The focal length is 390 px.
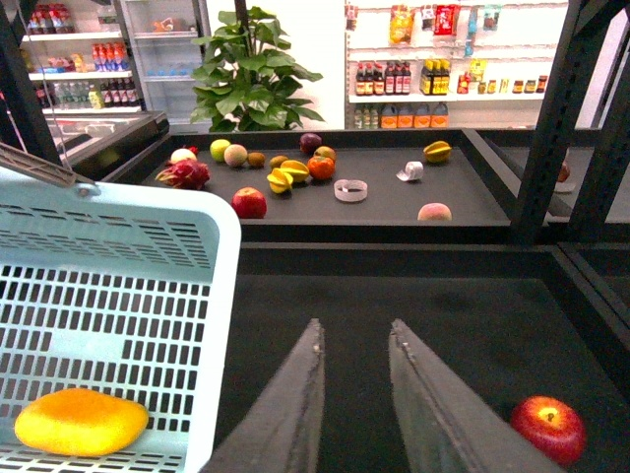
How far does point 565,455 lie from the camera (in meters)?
0.458

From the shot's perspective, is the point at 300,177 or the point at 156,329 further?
the point at 300,177

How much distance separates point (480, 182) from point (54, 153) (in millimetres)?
1118

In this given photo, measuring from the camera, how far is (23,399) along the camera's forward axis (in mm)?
446

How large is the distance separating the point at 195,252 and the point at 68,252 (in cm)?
16.8

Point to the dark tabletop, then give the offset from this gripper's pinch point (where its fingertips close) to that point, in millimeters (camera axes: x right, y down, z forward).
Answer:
(463, 316), offset (262, 116, 615)

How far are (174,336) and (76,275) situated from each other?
150 millimetres

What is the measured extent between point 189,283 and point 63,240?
14.5cm

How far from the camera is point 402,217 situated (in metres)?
1.026

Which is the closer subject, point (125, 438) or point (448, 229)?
point (125, 438)

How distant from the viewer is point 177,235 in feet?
1.204

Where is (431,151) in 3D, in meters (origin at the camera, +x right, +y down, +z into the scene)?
(0.386, -0.299, 1.301)

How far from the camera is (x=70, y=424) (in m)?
0.380

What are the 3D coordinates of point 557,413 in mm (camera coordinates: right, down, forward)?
(297, 211, 475)

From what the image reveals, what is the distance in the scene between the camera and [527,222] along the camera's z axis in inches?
30.96

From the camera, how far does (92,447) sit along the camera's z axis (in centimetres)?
38.0

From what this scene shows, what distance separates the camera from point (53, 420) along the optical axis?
14.91 inches
